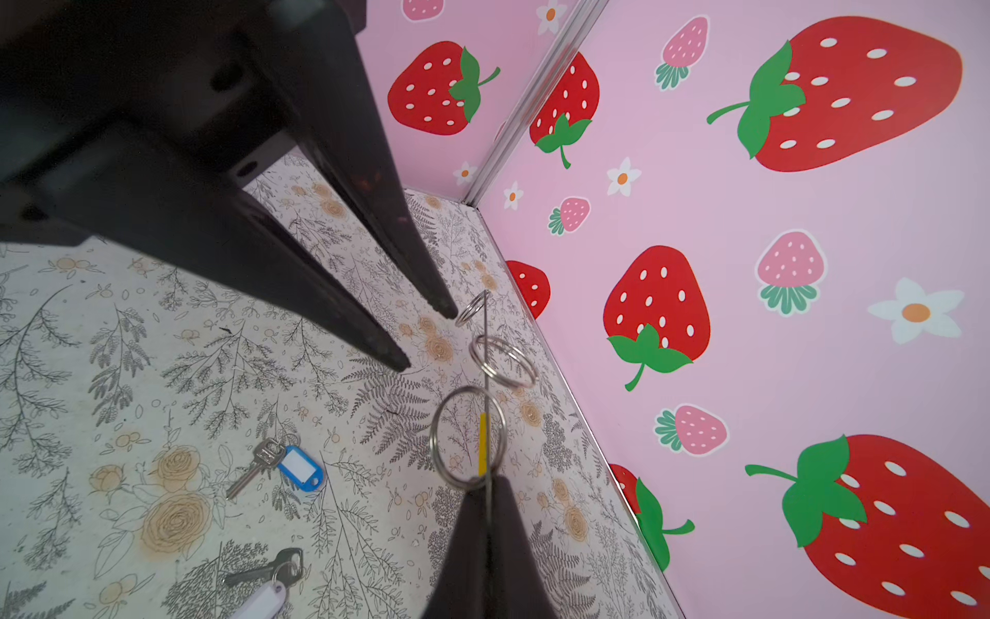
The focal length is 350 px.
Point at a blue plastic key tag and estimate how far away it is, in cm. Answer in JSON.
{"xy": [297, 465], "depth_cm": 32.6}
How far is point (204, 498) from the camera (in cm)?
28.0
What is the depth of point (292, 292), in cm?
8.5
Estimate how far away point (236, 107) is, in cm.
8.6
